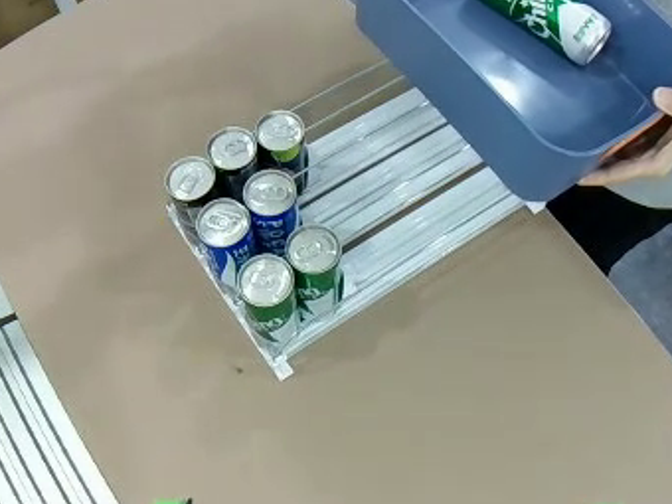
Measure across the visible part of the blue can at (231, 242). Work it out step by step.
Physical size ≈ 4.5 cm
Opposite edges: (205, 246), (252, 240)
Size in the image = √((252 − 205)² + (246 − 240)²) = 47 px
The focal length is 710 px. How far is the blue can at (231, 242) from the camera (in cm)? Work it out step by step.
Distance from the camera = focal length × physical size / size in the image = 710 × 4.5 / 47 = 68.0 cm
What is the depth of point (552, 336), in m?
0.784
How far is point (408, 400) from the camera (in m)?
0.753
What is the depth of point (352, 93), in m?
0.886
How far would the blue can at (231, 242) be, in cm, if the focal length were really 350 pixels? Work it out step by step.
Distance from the camera = focal length × physical size / size in the image = 350 × 4.5 / 47 = 33.5 cm
